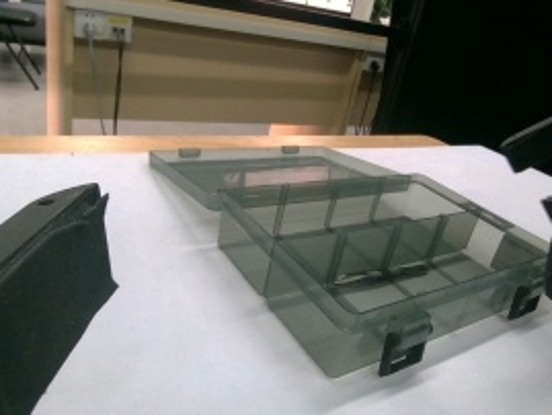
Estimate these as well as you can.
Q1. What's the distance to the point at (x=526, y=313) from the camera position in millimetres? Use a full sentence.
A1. The point at (x=526, y=313) appears at a camera distance of 290 mm.

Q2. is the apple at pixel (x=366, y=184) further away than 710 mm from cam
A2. This photo doesn't show any apple.

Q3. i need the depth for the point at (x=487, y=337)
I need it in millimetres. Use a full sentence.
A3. Seen from the camera, the point at (x=487, y=337) lies at a depth of 267 mm.

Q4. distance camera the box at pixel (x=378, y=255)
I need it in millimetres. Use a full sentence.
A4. The box at pixel (x=378, y=255) has a depth from the camera of 298 mm.

